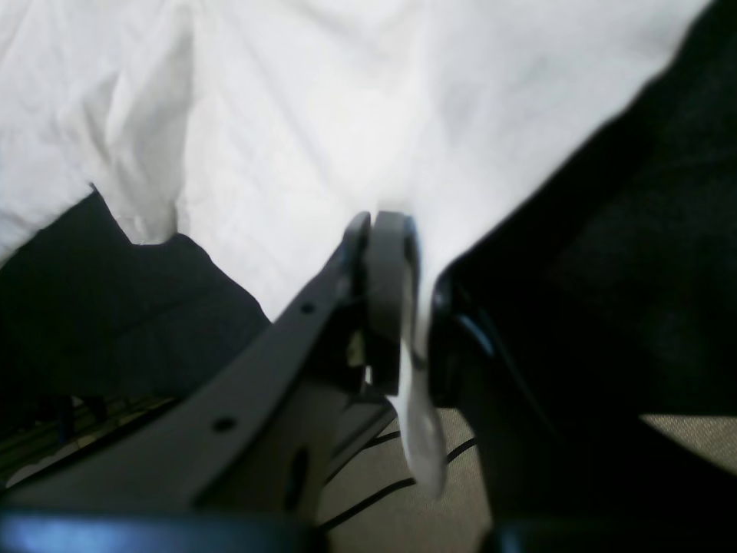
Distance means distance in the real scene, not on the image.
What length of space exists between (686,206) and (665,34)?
0.035 m

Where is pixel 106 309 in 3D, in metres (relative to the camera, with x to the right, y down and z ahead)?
(-0.169, 0.021, 0.289)

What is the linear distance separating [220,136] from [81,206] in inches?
6.09

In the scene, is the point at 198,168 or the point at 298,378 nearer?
the point at 298,378

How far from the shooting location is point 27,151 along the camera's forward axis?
11.30 inches

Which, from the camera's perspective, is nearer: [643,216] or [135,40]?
[643,216]

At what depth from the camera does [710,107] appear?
0.252 ft

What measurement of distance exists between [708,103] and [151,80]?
178 mm

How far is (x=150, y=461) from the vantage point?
53mm

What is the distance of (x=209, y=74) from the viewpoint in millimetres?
162

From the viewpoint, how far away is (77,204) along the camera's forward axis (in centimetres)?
27.0

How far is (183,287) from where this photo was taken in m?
0.221

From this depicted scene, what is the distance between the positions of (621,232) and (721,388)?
0.042 metres

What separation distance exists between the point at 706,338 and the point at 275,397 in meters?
0.093

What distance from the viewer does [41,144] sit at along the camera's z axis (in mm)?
270

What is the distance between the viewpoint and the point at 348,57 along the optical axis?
120mm

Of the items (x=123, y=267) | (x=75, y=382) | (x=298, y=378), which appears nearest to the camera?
(x=298, y=378)

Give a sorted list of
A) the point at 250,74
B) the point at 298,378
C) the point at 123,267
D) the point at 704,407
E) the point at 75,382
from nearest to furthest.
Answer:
the point at 298,378 < the point at 704,407 < the point at 250,74 < the point at 123,267 < the point at 75,382

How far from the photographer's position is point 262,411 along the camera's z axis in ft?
0.198

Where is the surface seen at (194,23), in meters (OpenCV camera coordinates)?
(-0.063, -0.092, 0.159)

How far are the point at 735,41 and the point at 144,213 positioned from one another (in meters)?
0.199

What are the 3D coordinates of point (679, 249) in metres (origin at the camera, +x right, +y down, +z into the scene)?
(0.068, -0.006, 0.086)
